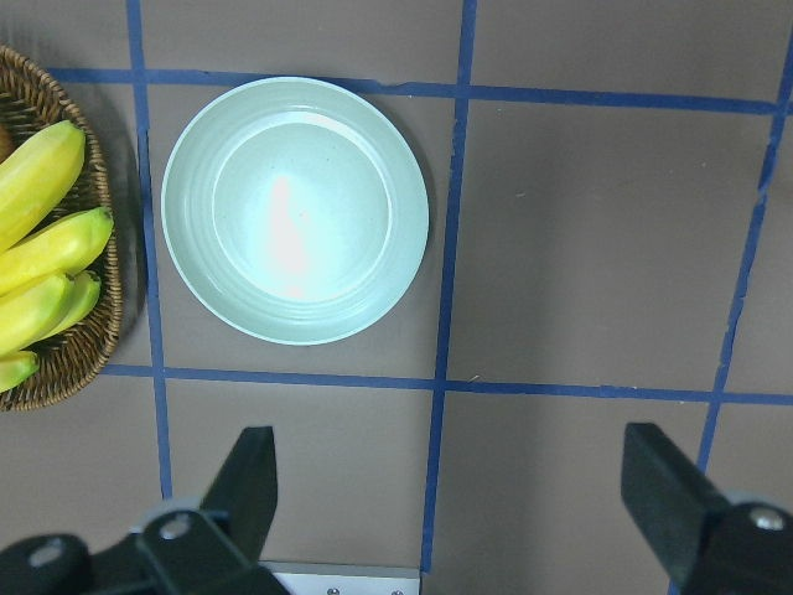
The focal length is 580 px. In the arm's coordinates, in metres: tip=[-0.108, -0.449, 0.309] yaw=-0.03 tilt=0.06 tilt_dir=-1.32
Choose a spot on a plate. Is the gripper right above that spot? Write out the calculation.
Plate: pixel (295, 217)
Where the gripper would land: (423, 247)
Gap right in the image ≈ -0.099 m
Gap up in the image ≈ 0.022 m
Image right, in the arm's axes = (cos(yaw), sin(yaw)) = (cos(-0.03), sin(-0.03)) = (1.000, -0.030)
Image up, in the arm's axes = (-sin(yaw), cos(yaw)) = (0.030, 1.000)
Move = gap right × image right + gap up × image up = -0.099 × (1.000, -0.030) + 0.022 × (0.030, 1.000) = (-0.098, 0.025) m
Target = tip + move = (-0.108, -0.449) + (-0.098, 0.025) = (-0.206, -0.424) m
Length of the move = √((-0.098)² + 0.025²) = 0.101 m
Lined up (within 0.02 m)? 0.101 ≥ 0.02, so no
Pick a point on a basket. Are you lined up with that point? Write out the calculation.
Basket: pixel (34, 102)
Where the gripper would land: (423, 247)
Gap right in the image ≈ -0.279 m
Gap up in the image ≈ 0.112 m
Image right, in the arm's axes = (cos(yaw), sin(yaw)) = (cos(-0.03), sin(-0.03)) = (1.000, -0.030)
Image up, in the arm's axes = (-sin(yaw), cos(yaw)) = (0.030, 1.000)
Move = gap right × image right + gap up × image up = -0.279 × (1.000, -0.030) + 0.112 × (0.030, 1.000) = (-0.276, 0.120) m
Target = tip + move = (-0.108, -0.449) + (-0.276, 0.120) = (-0.384, -0.329) m
Length of the move = √((-0.276)² + 0.120²) = 0.301 m
Lined up (within 0.02 m)? 0.301 ≥ 0.02, so no
